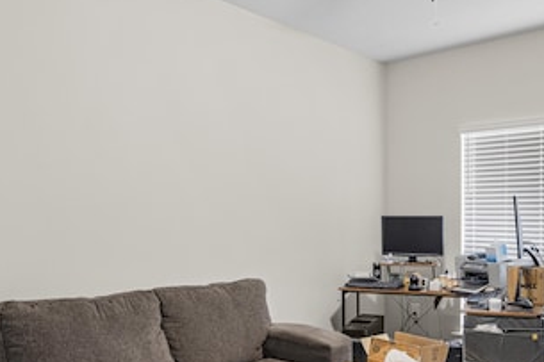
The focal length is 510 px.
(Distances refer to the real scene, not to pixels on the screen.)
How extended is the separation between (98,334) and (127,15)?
6.08 feet

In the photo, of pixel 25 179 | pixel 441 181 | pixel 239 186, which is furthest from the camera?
pixel 441 181

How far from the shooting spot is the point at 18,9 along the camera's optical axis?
2919mm

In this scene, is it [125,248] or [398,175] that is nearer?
[125,248]

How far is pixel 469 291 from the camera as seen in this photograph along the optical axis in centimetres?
349

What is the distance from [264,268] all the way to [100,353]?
60.7 inches

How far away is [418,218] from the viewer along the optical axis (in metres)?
4.27

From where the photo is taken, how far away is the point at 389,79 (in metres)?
4.98

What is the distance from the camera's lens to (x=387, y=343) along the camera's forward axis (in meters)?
3.18

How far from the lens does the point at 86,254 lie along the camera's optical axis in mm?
3041

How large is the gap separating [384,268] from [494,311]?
1.32 meters

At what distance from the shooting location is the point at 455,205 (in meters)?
4.39

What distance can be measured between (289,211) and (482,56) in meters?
2.11

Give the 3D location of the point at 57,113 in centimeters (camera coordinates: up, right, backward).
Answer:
(35, -112, -302)

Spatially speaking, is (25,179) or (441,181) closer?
(25,179)

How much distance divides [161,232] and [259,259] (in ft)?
2.71

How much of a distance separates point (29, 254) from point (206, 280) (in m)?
1.10

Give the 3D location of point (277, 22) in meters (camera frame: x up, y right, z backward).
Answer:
(1.20, 0.07, -4.10)

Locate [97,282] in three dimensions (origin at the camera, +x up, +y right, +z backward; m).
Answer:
(-0.59, -0.97, -3.06)

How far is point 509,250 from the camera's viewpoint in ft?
13.2

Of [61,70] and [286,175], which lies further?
[286,175]

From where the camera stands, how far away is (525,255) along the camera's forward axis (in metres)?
3.82

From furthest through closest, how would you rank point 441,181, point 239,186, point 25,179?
point 441,181 > point 239,186 > point 25,179
